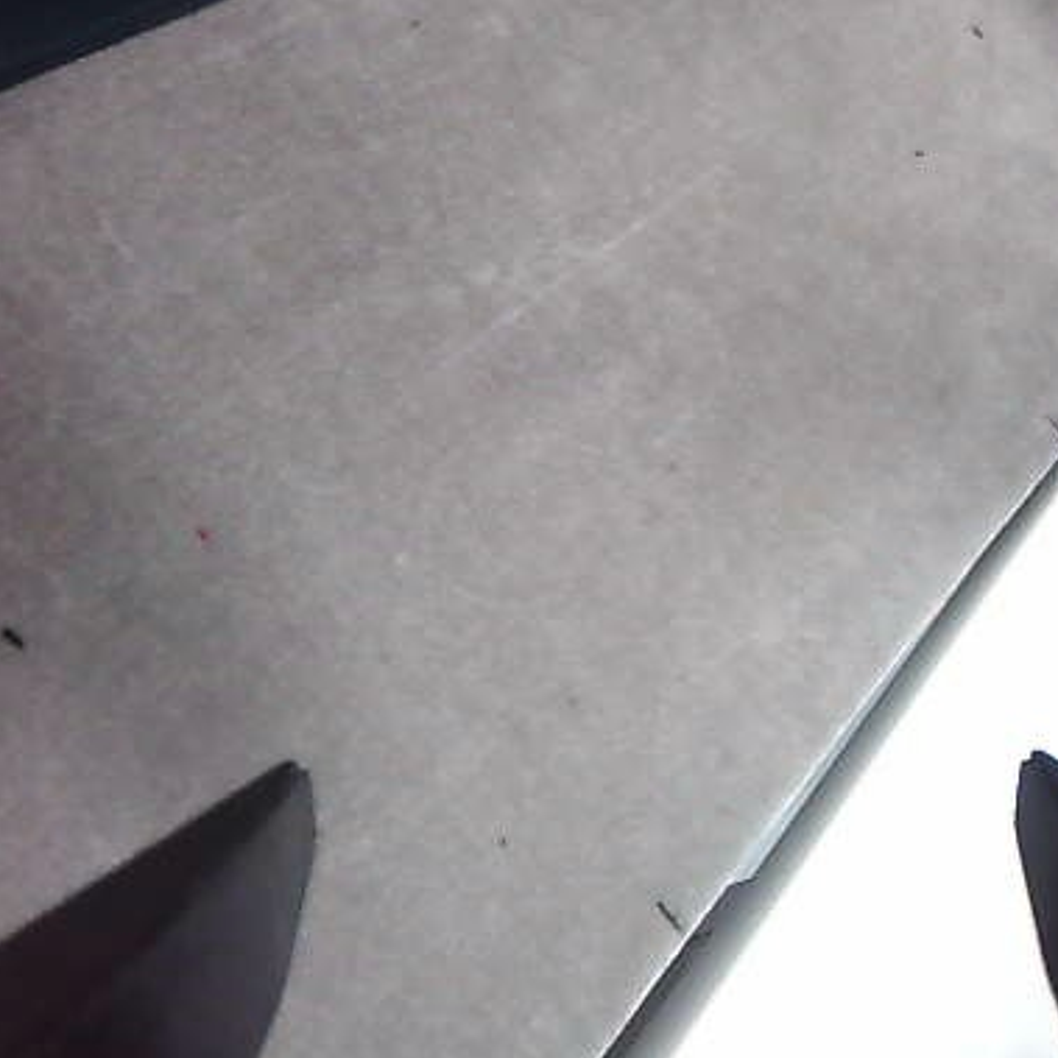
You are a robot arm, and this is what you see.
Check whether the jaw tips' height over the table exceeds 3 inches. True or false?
True.
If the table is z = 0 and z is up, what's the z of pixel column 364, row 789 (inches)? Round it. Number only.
0
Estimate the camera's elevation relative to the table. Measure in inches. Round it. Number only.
11
